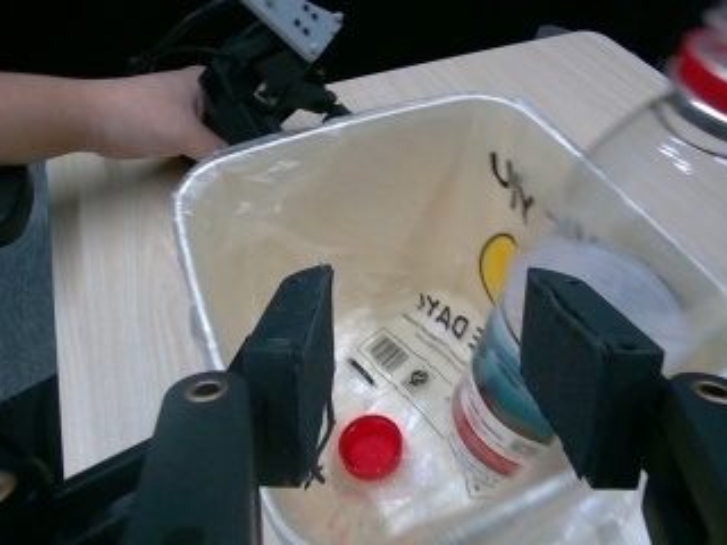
<question>I need the width of the red cap at (371,439).
(A) 3.1cm (B) 4.5cm</question>
<answer>(A)</answer>
<question>How far is the bottle at (664,214) located from the red cap at (371,439)?
(A) 18.5cm (B) 9.7cm</question>
<answer>(A)</answer>
<question>How far does the camera sit from the red cap at (371,439)?
(A) 25.3cm (B) 52.7cm (C) 229.4cm (D) 110.0cm</question>
<answer>(A)</answer>
